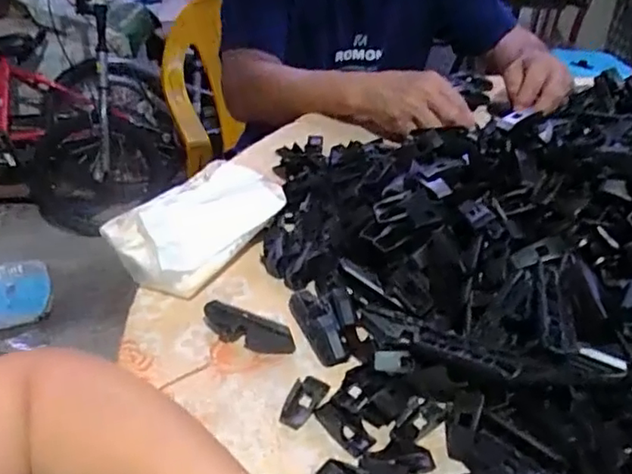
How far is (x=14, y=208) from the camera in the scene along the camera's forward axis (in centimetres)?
183.8

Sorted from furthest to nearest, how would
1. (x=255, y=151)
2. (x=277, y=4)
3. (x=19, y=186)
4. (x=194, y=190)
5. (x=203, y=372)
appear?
1. (x=19, y=186)
2. (x=277, y=4)
3. (x=255, y=151)
4. (x=194, y=190)
5. (x=203, y=372)

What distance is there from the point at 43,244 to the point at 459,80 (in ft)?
4.534

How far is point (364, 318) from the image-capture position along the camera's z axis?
441 mm

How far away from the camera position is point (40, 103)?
5.944ft

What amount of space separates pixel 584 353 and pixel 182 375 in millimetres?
257

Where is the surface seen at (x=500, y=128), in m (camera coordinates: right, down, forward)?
(0.159, -0.094, 0.500)

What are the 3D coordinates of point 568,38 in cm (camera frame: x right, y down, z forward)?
(104.4, -82.3, 239.4)

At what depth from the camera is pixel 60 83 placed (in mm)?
1780

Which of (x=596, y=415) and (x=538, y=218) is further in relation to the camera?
(x=538, y=218)

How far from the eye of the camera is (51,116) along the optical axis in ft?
5.918

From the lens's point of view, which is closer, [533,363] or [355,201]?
[533,363]

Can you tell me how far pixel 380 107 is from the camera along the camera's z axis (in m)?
0.702

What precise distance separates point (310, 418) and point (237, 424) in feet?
0.151

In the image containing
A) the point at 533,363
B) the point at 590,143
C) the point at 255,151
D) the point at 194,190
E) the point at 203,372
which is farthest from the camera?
the point at 255,151

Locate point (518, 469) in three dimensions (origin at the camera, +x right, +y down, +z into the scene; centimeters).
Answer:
(11.8, 13.5, 33.6)

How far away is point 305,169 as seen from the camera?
1.998 ft

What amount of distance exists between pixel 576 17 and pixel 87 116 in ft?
6.195

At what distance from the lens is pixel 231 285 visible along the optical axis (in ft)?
1.552

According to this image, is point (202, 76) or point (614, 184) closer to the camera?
point (614, 184)

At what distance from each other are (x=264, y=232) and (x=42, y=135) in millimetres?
1459

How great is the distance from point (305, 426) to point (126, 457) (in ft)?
0.393

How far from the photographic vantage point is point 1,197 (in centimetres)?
182.4
